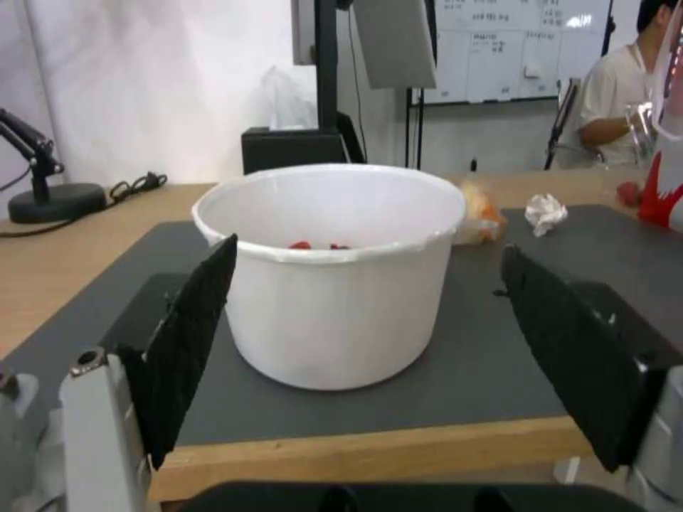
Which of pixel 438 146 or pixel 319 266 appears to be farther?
pixel 438 146

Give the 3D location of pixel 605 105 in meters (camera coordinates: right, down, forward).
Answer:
(1.378, -0.581, 1.779)

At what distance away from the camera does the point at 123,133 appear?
30.59 inches

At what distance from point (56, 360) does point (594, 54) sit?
364.2 cm

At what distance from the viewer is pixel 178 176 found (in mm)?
809

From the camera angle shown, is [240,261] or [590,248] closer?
[240,261]

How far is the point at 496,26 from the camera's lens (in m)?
2.658

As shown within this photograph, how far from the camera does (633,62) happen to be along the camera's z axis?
1.764m

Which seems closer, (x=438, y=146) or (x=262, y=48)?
(x=262, y=48)

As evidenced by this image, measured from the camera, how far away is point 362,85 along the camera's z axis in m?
2.753

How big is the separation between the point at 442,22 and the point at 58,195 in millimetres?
2670

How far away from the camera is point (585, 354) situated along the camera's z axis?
3.40 inches

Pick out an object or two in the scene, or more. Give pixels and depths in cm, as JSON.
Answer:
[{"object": "bowl", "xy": [330, 271], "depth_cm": 21.6}]

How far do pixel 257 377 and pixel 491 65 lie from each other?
2.998 m

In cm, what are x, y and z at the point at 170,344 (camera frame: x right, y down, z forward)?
(-4.3, 1.7, 8.6)

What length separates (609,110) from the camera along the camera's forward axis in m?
1.775

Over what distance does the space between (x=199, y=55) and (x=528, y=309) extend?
2.678 feet

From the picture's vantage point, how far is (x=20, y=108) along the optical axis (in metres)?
0.721
